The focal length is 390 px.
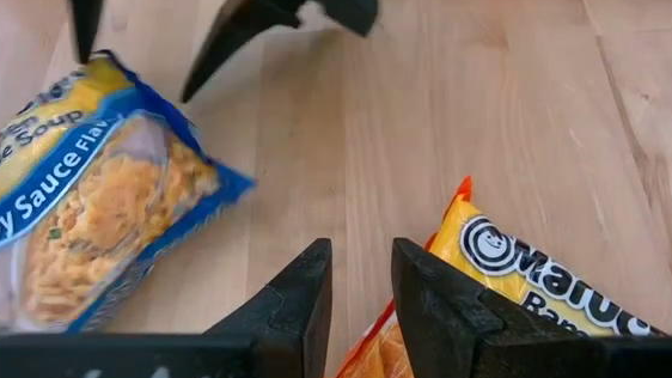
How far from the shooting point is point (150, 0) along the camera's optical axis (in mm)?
257

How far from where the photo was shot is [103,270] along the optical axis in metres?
0.154

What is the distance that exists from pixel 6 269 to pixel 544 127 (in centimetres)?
24.7

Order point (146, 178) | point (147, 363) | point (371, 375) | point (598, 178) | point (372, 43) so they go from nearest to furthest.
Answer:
point (147, 363), point (371, 375), point (146, 178), point (598, 178), point (372, 43)

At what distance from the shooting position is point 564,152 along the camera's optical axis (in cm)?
19.0

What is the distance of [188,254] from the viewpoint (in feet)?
0.616

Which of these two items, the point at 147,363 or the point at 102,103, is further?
the point at 102,103

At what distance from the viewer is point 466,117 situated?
0.202 m

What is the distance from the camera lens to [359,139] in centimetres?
20.3

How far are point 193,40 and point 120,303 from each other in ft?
0.524

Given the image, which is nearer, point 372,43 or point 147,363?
point 147,363

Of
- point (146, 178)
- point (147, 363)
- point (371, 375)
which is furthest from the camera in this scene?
point (146, 178)

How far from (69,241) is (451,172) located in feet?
0.555

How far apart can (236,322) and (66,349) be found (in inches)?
1.21

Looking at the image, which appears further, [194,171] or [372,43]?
[372,43]

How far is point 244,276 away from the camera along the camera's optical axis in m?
0.181

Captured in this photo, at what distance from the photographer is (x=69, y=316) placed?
0.152 m

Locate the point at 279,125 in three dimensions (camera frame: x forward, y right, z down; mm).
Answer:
(211, -31, -35)

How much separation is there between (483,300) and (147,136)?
14.9cm

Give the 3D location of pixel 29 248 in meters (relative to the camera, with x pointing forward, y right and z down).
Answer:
(0.148, -0.120, 0.023)

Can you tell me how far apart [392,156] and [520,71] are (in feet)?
0.280

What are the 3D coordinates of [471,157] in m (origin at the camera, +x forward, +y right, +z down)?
(0.194, 0.067, -0.016)

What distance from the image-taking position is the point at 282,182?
0.198 metres
